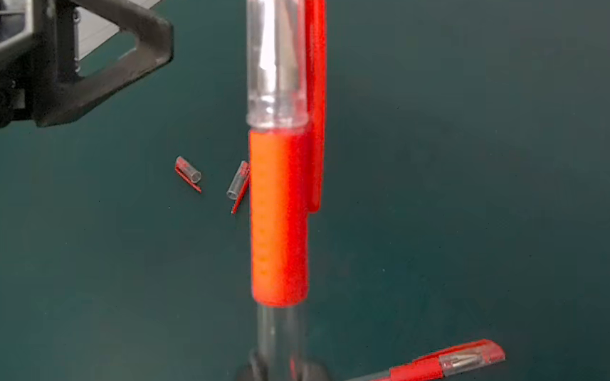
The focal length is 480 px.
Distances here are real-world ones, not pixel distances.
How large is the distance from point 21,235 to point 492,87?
18.33 inches

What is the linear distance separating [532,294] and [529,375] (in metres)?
0.047

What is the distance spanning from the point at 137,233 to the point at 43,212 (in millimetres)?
124

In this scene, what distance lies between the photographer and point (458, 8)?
0.504 meters

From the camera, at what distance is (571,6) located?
1.527ft

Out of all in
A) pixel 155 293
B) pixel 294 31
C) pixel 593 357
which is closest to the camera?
pixel 294 31

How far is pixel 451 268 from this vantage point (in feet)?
1.126

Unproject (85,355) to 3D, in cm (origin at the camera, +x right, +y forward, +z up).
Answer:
(-16.8, 37.1, -11.5)

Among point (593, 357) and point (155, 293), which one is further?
point (155, 293)

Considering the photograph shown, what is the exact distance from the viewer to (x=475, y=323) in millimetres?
320

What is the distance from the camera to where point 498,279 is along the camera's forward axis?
0.332 metres

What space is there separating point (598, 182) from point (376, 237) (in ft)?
0.518

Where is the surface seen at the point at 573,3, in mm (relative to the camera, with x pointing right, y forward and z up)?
(260, 468, 172)

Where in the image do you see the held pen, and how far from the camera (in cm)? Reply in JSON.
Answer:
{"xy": [282, 222], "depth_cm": 8.6}

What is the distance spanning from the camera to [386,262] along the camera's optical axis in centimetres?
35.7

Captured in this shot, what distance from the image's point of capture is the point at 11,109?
0.571 feet

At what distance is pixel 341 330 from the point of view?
0.336m

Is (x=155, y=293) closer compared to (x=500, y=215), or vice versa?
(x=500, y=215)
